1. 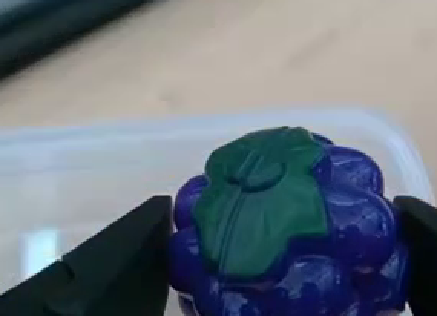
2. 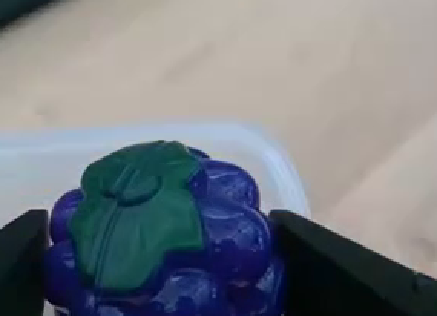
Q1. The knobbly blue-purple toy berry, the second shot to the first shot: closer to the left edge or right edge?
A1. right edge

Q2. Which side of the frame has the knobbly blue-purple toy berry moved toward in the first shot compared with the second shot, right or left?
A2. right

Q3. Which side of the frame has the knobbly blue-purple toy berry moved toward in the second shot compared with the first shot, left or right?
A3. left

